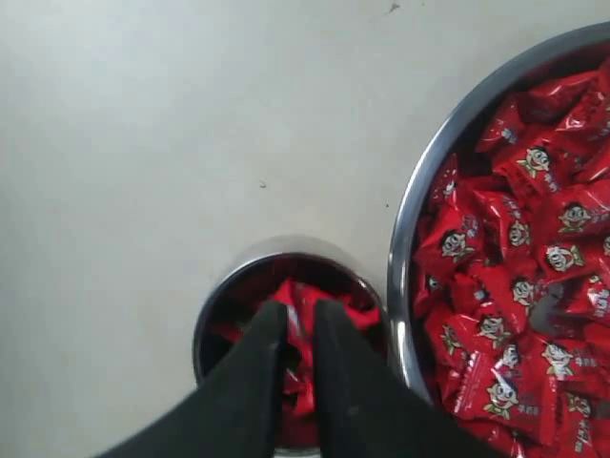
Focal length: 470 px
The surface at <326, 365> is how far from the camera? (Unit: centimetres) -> 10.5 cm
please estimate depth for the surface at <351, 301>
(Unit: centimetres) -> 16.9 cm
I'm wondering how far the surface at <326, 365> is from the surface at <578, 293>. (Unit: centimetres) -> 17.7 cm
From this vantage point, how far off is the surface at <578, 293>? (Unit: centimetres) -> 22.8 cm
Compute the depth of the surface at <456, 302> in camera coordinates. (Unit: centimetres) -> 21.9 cm
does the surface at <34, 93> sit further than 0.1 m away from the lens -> Yes
